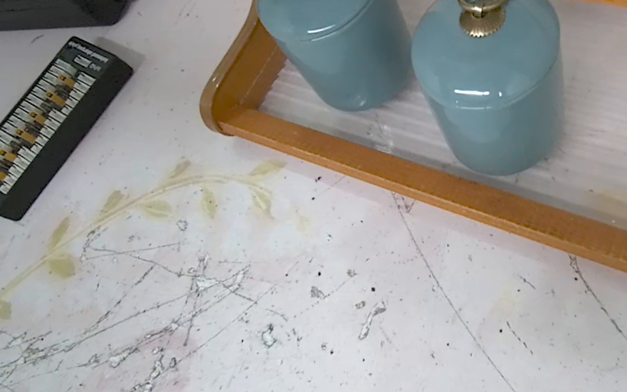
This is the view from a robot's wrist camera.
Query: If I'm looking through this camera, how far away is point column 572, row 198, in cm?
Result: 27.3 centimeters
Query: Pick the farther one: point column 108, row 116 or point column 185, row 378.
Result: point column 108, row 116
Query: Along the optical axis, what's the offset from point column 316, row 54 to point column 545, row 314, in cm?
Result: -4.4 centimeters
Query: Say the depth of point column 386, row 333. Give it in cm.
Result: 30.5 centimeters
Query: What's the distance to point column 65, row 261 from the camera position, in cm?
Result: 44.7 centimeters
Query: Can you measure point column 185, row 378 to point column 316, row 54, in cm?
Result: 20.3 centimeters
